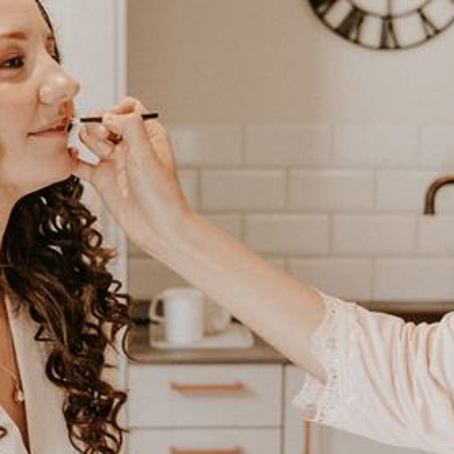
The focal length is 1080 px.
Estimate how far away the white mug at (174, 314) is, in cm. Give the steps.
Edge pixels: (177, 287), (177, 347)
True size ≈ 15.7 cm
Apparent size = 347 - 287 = 60 px
Depth = focal length × true size / apparent size = 1080 × 15.7 / 60 = 282.6 cm
